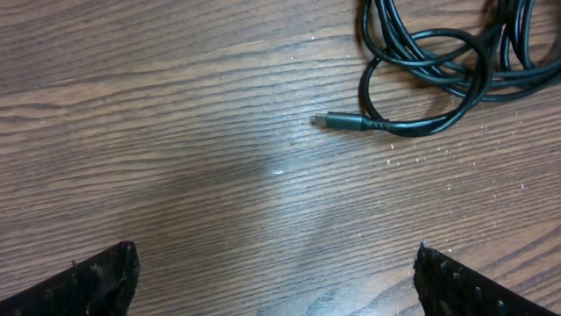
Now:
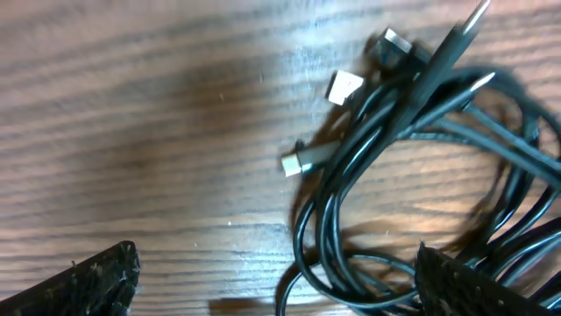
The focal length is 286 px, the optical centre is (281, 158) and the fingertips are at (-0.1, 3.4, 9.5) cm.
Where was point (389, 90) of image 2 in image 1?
out of view
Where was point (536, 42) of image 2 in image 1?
out of view
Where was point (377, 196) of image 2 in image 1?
[410, 5]
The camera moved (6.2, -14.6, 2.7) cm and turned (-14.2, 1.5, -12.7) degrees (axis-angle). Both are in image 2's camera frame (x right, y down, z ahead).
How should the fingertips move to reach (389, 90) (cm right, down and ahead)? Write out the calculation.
Same point in image 1: out of view, so can't triangulate
Depth ~ 11.1 cm
Right of the camera = (x - centre x) * depth / focal length = (389 - 281) * 11.1 / 286 = 4.2 cm
Down from the camera = (y - centre y) * depth / focal length = (90 - 158) * 11.1 / 286 = -2.6 cm
From the fingertips = (right, down, depth) - fingertips = (4.2, -2.6, 11.1) - (-0.1, 3.4, 9.5) = (4.3, -6.0, 1.6) cm
Would the fingertips close on that exact spot? no
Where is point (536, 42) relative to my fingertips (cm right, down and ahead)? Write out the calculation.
Same point in image 1: out of view, so can't triangulate
Depth ~ 12.8 cm
Right of the camera = (x - centre x) * depth / focal length = (536 - 281) * 12.8 / 286 = 11.4 cm
Down from the camera = (y - centre y) * depth / focal length = (42 - 158) * 12.8 / 286 = -5.2 cm
From the fingertips = (right, down, depth) - fingertips = (11.4, -5.2, 12.8) - (-0.1, 3.4, 9.5) = (11.5, -8.6, 3.3) cm
Would the fingertips close on that exact spot? no
